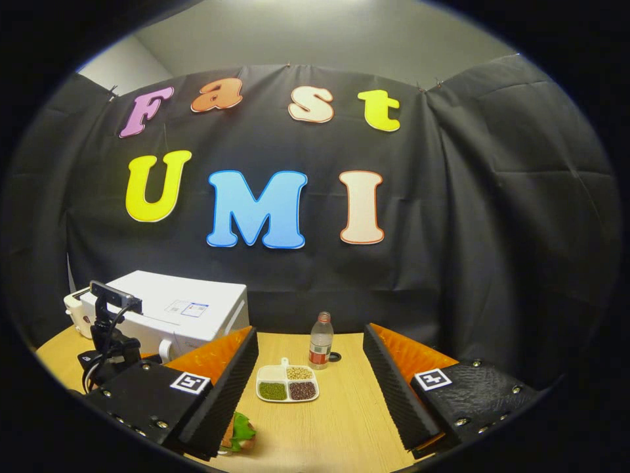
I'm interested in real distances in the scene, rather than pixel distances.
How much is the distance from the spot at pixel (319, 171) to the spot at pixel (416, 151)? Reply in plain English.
roughly 45.3 centimeters
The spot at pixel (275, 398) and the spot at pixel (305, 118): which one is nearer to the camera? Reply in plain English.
The spot at pixel (275, 398) is in front.
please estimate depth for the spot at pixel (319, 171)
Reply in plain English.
Around 74.1 centimeters.
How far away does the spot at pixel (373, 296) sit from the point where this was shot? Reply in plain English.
78.3 centimeters or so.
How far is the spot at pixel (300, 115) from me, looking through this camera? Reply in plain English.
It's 71.5 centimeters away.
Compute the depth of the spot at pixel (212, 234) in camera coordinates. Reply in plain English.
About 70.1 centimeters from the camera.
